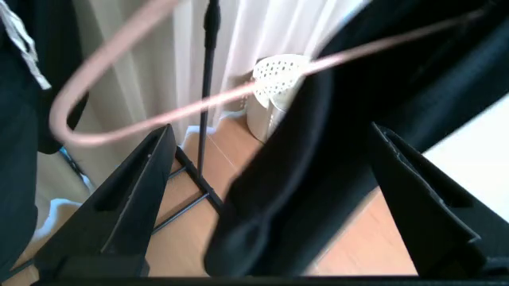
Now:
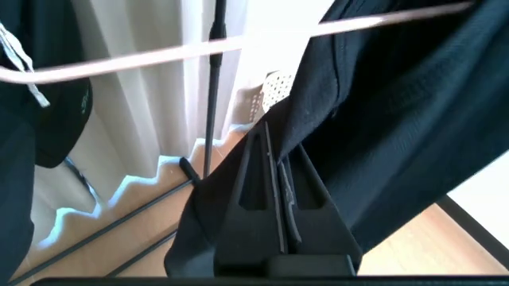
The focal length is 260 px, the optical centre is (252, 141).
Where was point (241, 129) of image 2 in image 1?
[232, 117]
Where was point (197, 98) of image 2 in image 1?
[189, 85]
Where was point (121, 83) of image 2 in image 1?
[114, 69]
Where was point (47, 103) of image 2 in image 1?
[48, 86]
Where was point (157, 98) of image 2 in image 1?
[149, 85]
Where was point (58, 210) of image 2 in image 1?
[52, 201]
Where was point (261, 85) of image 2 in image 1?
[251, 71]
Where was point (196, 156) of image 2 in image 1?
[187, 143]
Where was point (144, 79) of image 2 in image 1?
[136, 65]
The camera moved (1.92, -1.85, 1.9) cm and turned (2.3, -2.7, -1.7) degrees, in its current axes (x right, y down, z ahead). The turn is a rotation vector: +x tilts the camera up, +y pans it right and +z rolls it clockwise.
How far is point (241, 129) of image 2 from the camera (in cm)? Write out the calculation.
Same point in image 1: (232, 117)
Lens distortion: small
Corrected for the turn = (232, 117) rotated by (-2.3, 2.7, 1.7) degrees = (245, 127)
Parallax in x = 245 − 241 = 4 px, too small to triangulate
Estimated depth ≈ 135.3 cm
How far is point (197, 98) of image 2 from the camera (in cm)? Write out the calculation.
Same point in image 1: (189, 85)
Lens distortion: small
Corrected for the turn = (189, 85) rotated by (-2.3, 2.7, 1.7) degrees = (204, 95)
Parallax in x = 204 − 197 = 7 px, too small to triangulate
Estimated depth ≈ 93.7 cm
